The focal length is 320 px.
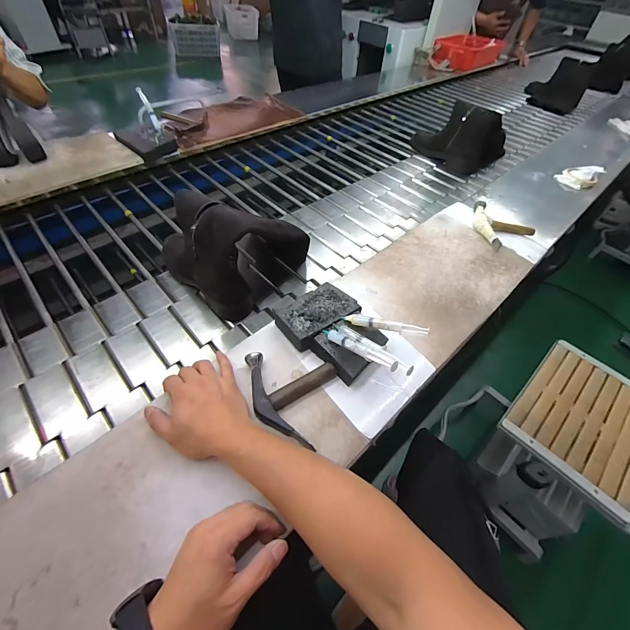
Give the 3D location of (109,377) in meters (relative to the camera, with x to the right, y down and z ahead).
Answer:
(-0.348, 0.105, 0.544)

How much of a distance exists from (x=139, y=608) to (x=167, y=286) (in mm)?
527

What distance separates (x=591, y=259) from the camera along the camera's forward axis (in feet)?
6.634

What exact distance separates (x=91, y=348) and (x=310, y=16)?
5.373ft

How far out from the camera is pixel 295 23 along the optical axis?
144.8 centimetres

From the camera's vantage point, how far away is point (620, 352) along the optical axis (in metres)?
1.496

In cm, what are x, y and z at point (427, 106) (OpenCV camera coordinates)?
(53.5, -99.7, 153.2)

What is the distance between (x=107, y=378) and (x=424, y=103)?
1.729 m

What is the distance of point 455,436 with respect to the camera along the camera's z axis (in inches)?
44.45

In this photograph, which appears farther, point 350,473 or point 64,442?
point 64,442

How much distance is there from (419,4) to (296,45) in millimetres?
1063

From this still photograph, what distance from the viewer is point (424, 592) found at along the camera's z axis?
24.2 centimetres

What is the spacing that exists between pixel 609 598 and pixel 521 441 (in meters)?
0.674

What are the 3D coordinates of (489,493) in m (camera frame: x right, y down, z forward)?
(0.503, 0.515, 0.927)

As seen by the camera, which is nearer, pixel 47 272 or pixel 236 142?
pixel 47 272

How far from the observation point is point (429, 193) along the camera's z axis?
990 millimetres

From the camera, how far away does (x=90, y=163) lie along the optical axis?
88.4cm

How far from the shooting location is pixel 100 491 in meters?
0.389

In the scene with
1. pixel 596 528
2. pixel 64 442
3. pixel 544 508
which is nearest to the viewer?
pixel 64 442

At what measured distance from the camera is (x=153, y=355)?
0.569m

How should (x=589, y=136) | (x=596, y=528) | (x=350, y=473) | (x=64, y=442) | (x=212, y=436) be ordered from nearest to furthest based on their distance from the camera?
(x=350, y=473)
(x=212, y=436)
(x=64, y=442)
(x=596, y=528)
(x=589, y=136)

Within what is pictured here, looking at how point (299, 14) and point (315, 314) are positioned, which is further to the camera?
point (299, 14)

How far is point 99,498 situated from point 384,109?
1.685m
